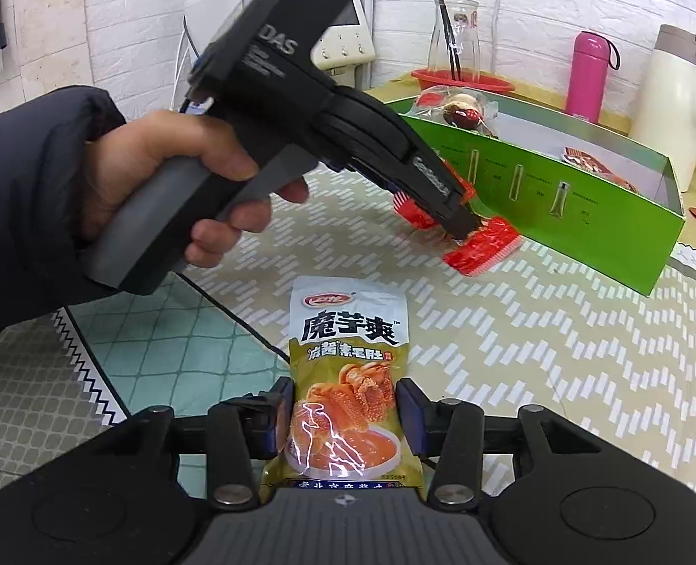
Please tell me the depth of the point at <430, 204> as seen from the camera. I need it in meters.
0.168 meters

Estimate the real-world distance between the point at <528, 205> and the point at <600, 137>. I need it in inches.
8.3 inches

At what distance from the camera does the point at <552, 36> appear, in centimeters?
50.6 centimeters

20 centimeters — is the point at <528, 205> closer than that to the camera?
no

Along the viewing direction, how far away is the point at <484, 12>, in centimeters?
56.1 centimeters

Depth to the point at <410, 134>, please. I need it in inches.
5.6 inches

